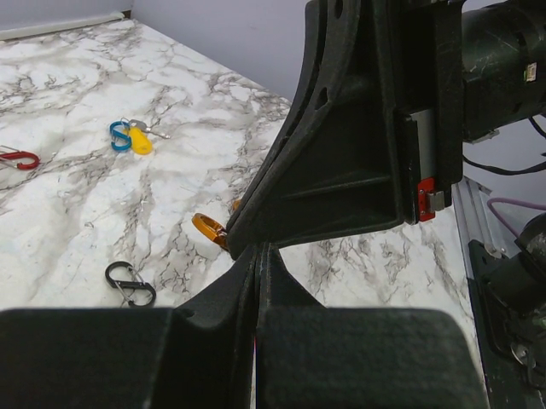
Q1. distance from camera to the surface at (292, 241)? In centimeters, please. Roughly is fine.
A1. 16

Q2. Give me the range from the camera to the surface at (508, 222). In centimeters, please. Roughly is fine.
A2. 62

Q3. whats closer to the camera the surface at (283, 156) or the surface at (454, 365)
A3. surface at (454, 365)

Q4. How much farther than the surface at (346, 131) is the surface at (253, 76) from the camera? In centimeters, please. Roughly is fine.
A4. 54

